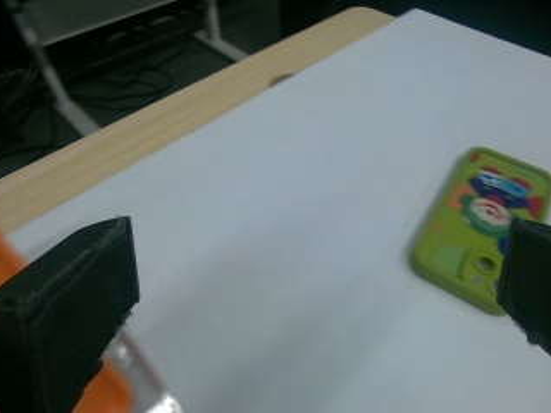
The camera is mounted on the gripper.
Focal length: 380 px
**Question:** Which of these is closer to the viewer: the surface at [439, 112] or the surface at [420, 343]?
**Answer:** the surface at [420, 343]

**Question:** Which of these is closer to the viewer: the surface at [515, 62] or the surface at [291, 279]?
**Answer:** the surface at [291, 279]

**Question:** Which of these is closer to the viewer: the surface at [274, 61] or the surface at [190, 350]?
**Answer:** the surface at [190, 350]

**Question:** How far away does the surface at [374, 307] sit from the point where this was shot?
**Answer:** approximately 25.1 cm

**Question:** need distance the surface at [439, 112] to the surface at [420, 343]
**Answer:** approximately 25.0 cm

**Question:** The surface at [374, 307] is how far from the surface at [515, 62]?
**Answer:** approximately 37.6 cm

